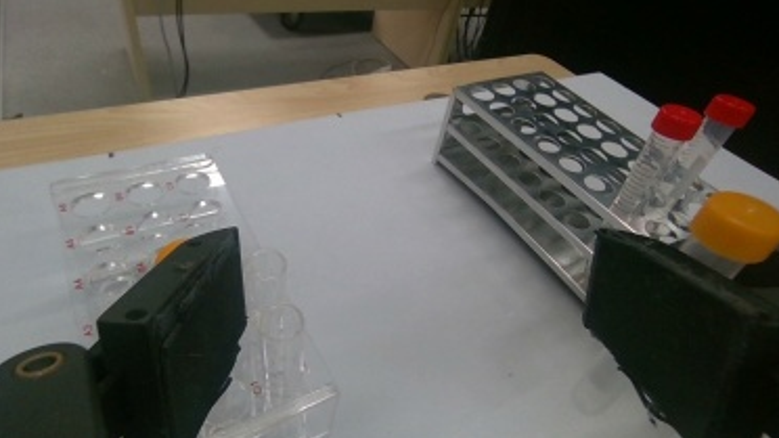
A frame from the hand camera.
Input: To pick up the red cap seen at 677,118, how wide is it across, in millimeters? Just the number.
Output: 20
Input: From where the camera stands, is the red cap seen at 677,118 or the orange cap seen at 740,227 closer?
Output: orange cap
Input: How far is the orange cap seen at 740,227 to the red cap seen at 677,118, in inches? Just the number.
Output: 5.3
